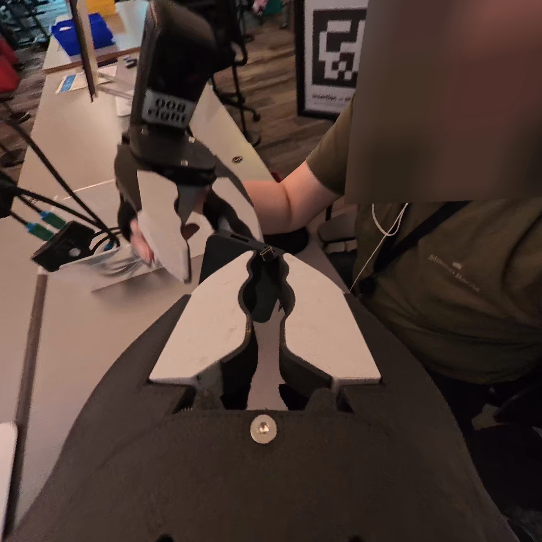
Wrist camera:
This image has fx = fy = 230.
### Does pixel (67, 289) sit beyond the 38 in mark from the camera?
No.

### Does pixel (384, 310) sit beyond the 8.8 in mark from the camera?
Yes.

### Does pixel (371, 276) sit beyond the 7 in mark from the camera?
Yes.

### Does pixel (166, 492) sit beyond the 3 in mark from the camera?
No.

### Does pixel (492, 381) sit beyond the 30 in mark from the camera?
No.

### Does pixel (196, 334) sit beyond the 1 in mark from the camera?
Yes.

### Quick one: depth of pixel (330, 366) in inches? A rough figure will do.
3 in.

